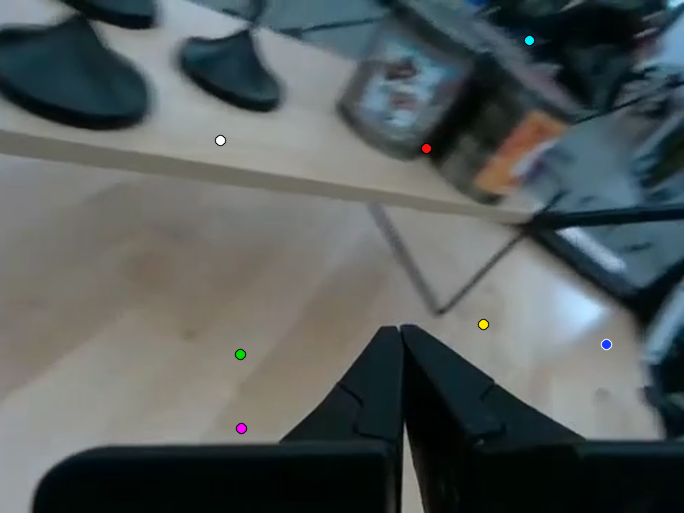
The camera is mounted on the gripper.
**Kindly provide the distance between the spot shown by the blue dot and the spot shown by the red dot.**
~17.7 inches

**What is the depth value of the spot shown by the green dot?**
~13.0 inches

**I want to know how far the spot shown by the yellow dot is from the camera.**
~20.0 inches

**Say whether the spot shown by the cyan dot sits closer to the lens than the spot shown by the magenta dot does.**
no

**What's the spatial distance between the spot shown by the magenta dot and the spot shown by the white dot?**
~7.0 inches

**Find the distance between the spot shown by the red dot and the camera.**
~13.6 inches

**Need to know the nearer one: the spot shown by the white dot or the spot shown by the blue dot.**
the spot shown by the white dot

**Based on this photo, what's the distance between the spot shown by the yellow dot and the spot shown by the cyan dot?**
~12.4 inches

